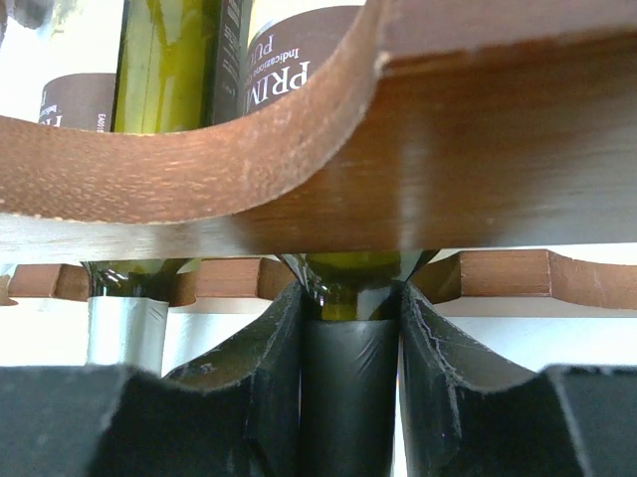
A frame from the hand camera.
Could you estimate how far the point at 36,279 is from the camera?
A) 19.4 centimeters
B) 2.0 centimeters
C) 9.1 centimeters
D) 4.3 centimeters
A
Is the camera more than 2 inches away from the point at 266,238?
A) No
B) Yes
B
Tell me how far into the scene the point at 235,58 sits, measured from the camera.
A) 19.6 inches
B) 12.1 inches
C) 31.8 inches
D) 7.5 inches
D
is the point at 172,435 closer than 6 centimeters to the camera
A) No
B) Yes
B
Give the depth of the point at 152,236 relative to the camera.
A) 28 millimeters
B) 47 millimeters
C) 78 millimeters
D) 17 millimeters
C
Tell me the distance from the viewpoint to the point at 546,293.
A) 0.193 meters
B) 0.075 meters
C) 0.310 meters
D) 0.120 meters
D
